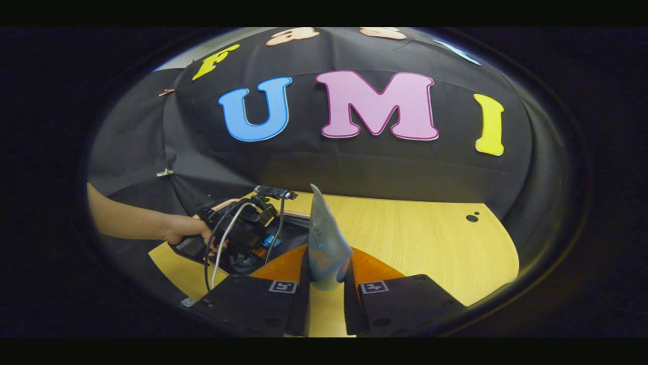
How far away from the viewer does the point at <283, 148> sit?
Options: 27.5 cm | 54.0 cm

54.0 cm

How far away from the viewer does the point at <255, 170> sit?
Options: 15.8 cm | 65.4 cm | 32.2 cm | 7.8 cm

65.4 cm

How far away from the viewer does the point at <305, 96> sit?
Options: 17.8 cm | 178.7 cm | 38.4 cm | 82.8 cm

38.4 cm

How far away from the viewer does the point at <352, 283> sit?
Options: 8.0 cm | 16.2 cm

8.0 cm

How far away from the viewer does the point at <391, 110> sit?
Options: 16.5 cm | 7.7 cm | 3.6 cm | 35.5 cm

35.5 cm

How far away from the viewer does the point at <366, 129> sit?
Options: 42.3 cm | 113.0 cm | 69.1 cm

42.3 cm

